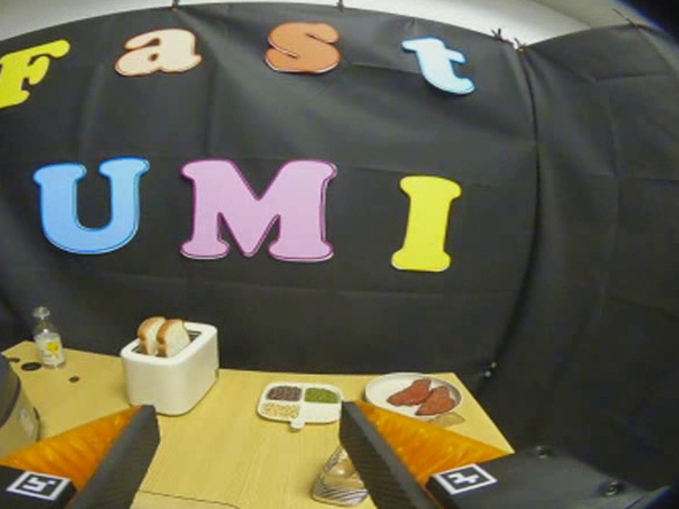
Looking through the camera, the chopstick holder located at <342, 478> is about 36.8 cm away.
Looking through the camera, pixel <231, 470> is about 40.9 cm away.
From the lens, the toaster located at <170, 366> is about 48.6 cm away.
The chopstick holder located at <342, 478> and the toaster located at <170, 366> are 34.2 cm apart.
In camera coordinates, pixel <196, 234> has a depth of 76.0 cm.
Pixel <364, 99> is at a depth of 76.9 cm.
